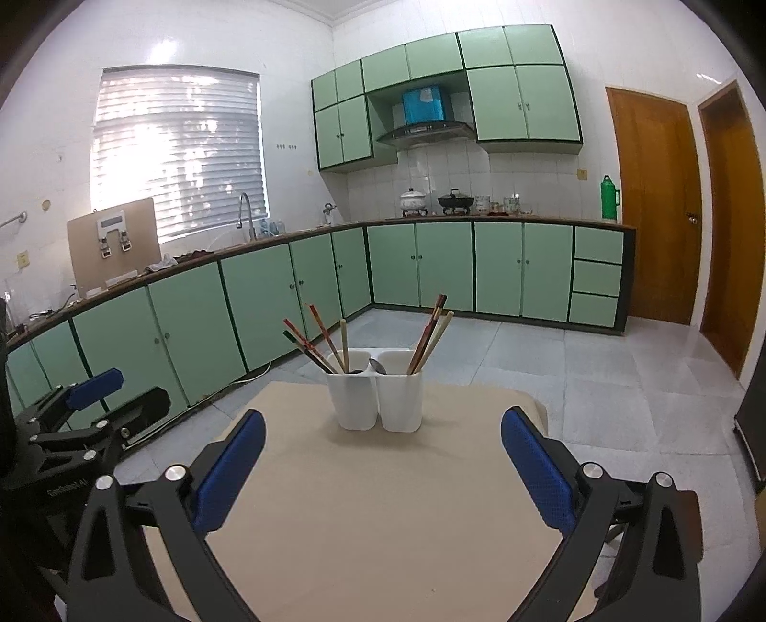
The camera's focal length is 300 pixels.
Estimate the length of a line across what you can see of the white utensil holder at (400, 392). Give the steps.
Real size ~ 13.2 cm
Opposite edges: (398, 349), (398, 431)
Size in pixels = 431 - 349 = 82 px
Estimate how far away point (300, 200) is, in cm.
242.0
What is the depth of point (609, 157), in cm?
155.3
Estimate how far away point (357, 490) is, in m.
0.350
